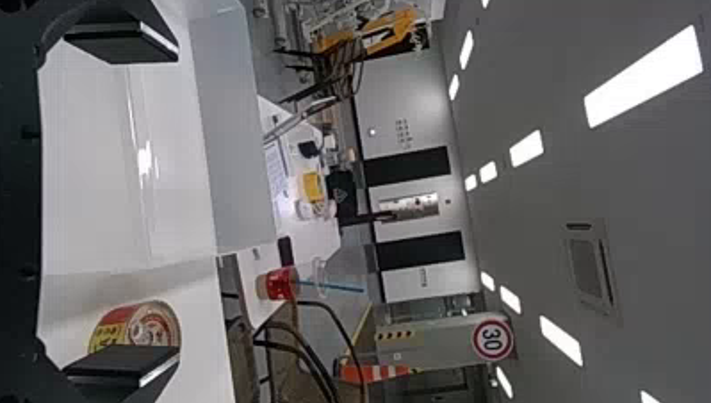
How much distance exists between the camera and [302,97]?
3.587m

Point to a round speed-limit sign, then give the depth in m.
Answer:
[494, 339], 4.235 m

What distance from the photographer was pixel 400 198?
7.733 metres

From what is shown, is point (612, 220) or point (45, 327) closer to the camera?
point (45, 327)

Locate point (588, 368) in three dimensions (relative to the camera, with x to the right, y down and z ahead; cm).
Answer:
(240.4, 171.8, 388.7)

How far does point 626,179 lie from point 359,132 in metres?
5.428

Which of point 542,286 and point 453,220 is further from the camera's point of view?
point 453,220

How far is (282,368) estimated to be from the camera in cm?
167.3

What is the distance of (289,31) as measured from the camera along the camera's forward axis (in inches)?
171.01

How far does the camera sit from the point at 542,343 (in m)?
5.217

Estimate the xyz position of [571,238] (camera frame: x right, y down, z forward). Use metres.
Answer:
(2.186, 0.371, 3.847)

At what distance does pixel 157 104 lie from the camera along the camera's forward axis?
0.448m

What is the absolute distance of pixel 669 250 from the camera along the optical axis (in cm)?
244.3

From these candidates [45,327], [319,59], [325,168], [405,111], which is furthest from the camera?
[405,111]

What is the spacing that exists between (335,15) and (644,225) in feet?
12.757

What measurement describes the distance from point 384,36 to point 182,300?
19.666 ft

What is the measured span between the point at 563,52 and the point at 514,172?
2.083m

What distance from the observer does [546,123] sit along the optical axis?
4.010 meters
